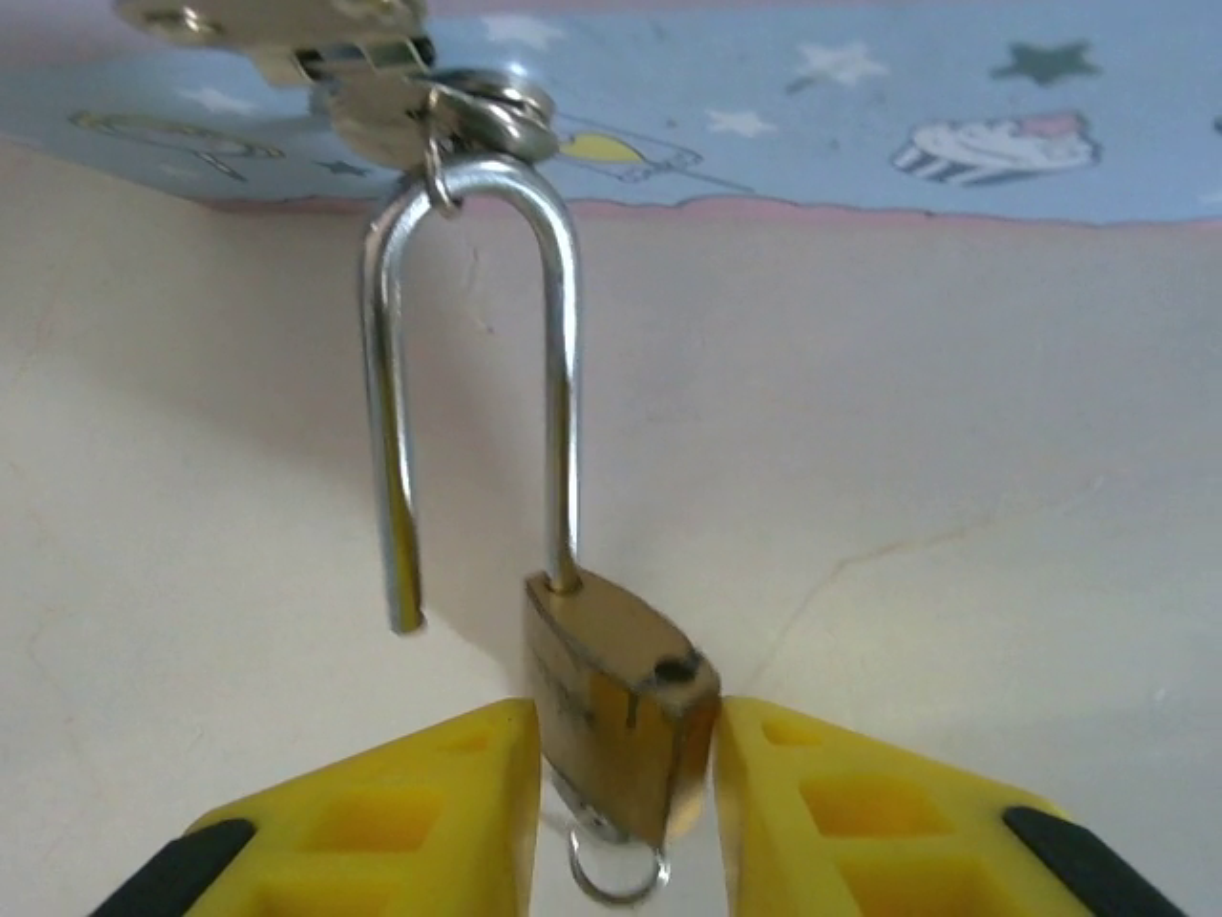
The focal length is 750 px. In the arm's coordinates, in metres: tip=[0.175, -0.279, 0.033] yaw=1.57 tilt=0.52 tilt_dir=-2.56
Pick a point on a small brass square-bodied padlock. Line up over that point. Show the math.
Small brass square-bodied padlock: at (615, 698)
Going straight down, the gripper lands at: (624, 737)
Gap right in the picture: about 0.001 m
Gap up in the picture: about 0.007 m
Picture right, in the arm's axes = (cos(yaw), sin(yaw)) = (cos(1.57), sin(1.57)) = (0.001, 1.000)
Picture up, in the arm's axes = (-sin(yaw), cos(yaw)) = (-1.000, 0.001)
Move = gap right * picture right + gap up * picture up = 0.001 * (0.001, 1.000) + 0.007 * (-1.000, 0.001) = (-0.007, 0.001) m
Goal = tip + move = (0.175, -0.279) + (-0.007, 0.001) = (0.168, -0.278) m
Length of the move = sqrt((-0.007)^2 + 0.001^2) = 0.007 m
Already lined up (within 0.02 m)? 0.007 < 0.02, so yes
